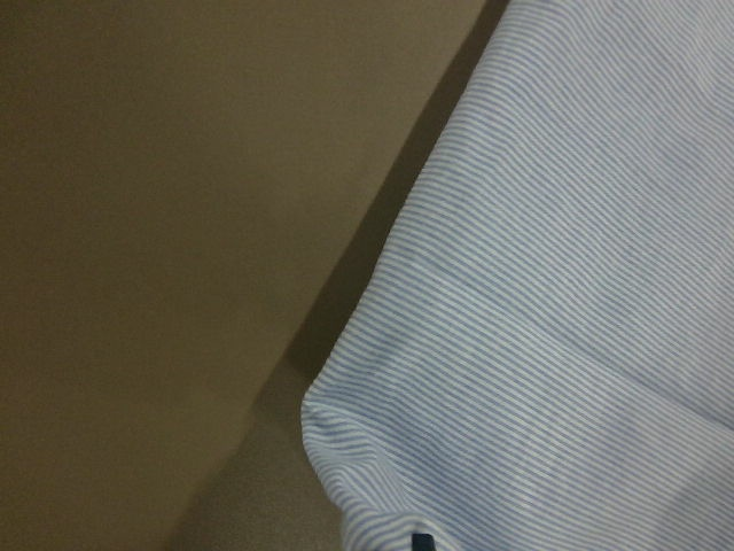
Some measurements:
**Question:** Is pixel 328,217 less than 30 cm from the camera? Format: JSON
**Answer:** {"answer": true}

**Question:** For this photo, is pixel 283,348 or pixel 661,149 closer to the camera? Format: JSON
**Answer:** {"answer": "pixel 283,348"}

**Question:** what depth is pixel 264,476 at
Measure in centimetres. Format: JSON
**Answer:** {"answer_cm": 19.4}

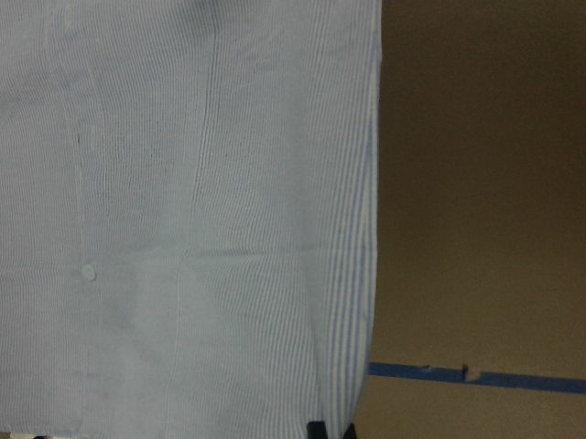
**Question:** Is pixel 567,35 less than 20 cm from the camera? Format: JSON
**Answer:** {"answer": false}

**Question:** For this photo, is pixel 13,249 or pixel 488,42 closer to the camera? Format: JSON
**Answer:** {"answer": "pixel 488,42"}

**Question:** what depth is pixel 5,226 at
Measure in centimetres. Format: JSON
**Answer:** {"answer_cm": 32.7}

